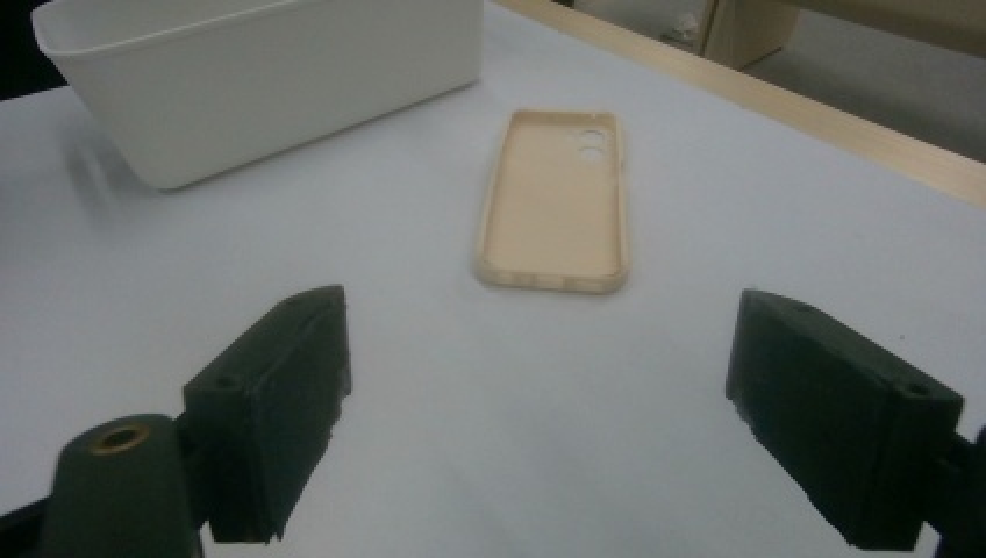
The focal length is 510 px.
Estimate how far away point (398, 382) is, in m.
0.231
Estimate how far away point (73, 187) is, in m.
0.334
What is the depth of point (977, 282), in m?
0.263
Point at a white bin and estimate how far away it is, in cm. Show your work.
Location: (215, 82)
Endpoints: (77, 94), (436, 94)
Size in the image = 436 − 77 = 359 px
True size ≈ 22.3 cm
Distance = focal length × true size / size in the image = 510 × 22.3 / 359 = 31.7 cm
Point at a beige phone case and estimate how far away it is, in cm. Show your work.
Location: (552, 233)
Endpoints: (486, 198), (623, 203)
Size in the image = √((623 − 486)² + (203 − 198)²) = 137 px
True size ≈ 8.5 cm
Distance = focal length × true size / size in the image = 510 × 8.5 / 137 = 31.6 cm
